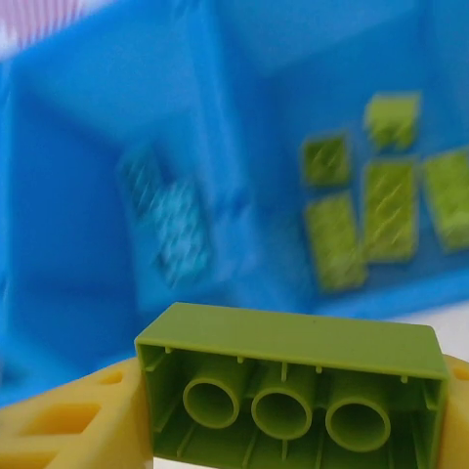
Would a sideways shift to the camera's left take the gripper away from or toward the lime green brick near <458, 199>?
Away from.
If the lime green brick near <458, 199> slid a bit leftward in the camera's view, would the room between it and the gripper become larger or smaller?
Smaller.
